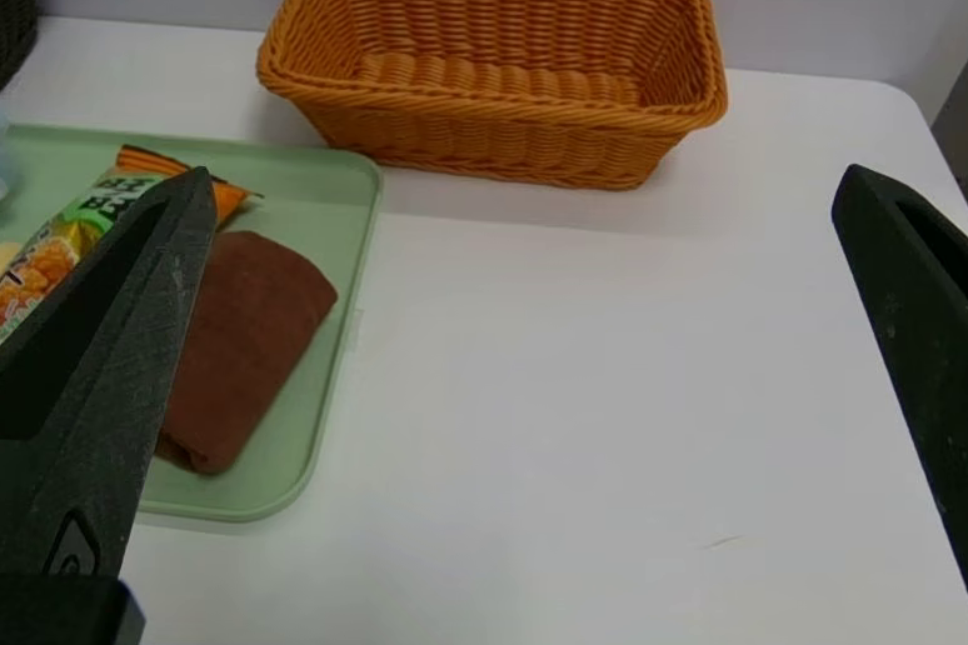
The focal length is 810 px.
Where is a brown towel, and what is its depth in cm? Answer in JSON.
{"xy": [264, 301], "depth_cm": 40.7}
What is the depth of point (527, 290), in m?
0.496
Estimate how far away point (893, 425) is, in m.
0.432
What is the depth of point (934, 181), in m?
0.577
